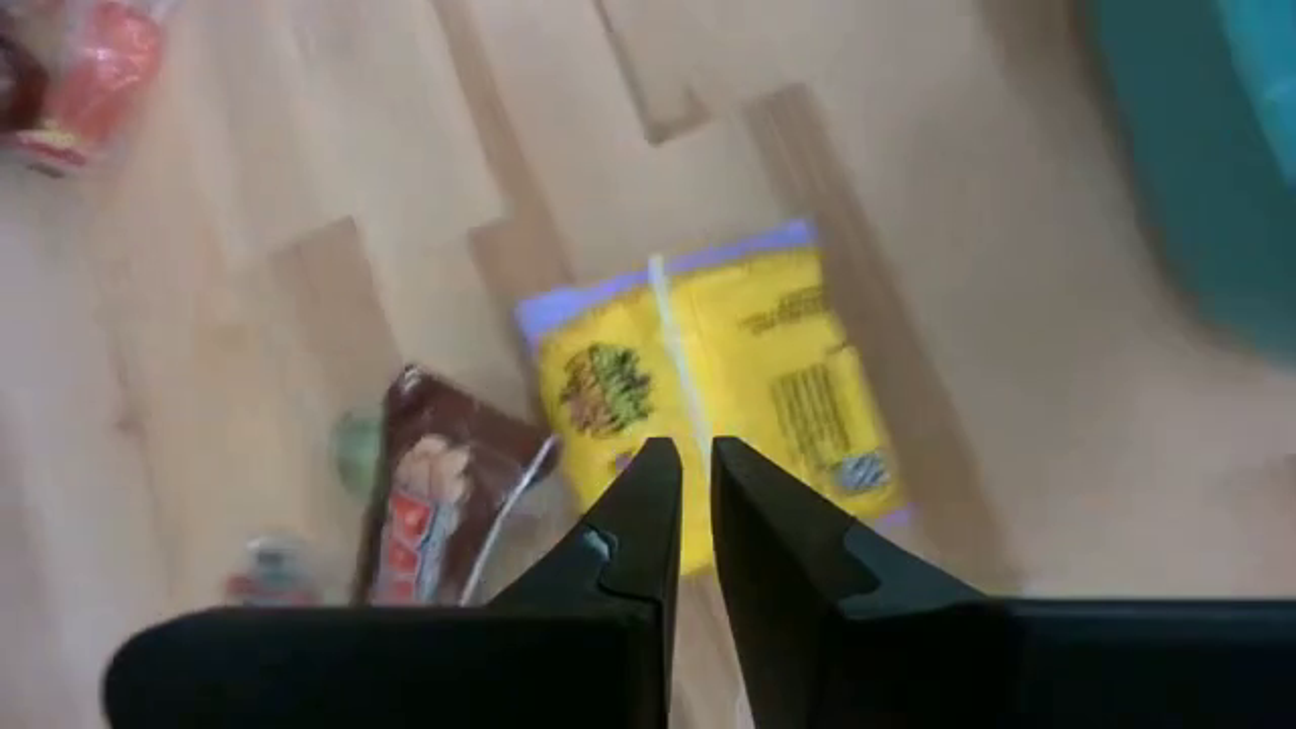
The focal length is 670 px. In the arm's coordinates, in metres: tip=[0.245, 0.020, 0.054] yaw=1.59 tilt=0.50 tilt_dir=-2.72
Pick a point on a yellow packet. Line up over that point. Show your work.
Yellow packet: at (709, 385)
Spot straight below the gripper: (737, 457)
Error right in the image ≈ -0.006 m
Error up in the image ≈ 0.018 m
Image right, in the arm's axes = (cos(yaw), sin(yaw)) = (cos(1.59), sin(1.59)) = (-0.019, 1.000)
Image up, in the arm's axes = (-sin(yaw), cos(yaw)) = (-1.000, -0.019)
Move = error right × image right + error up × image up = -0.006 × (-0.019, 1.000) + 0.018 × (-1.000, -0.019) = (-0.018, -0.006) m
Target = tip + move = (0.245, 0.020) + (-0.018, -0.006) = (0.227, 0.014) m
Distance to move = √((-0.018)² + (-0.006)²) = 0.019 m
Already lined up (within 0.02 m)? 0.019 < 0.02, so yes
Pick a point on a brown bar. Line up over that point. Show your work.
Brown bar: at (436, 515)
Spot straight below the gripper: (737, 457)
Error right in the image ≈ -0.060 m
Error up in the image ≈ -0.011 m
Image right, in the arm's axes = (cos(yaw), sin(yaw)) = (cos(1.59), sin(1.59)) = (-0.019, 1.000)
Image up, in the arm's axes = (-sin(yaw), cos(yaw)) = (-1.000, -0.019)
Move = error right × image right + error up × image up = -0.060 × (-0.019, 1.000) + (-0.011) × (-1.000, -0.019) = (0.012, -0.060) m
Target = tip + move = (0.245, 0.020) + (0.012, -0.060) = (0.257, -0.040) m
Distance to move = √(0.012² + (-0.060)²) = 0.061 m
Already lined up (within 0.02 m)? 0.061 ≥ 0.02, so no
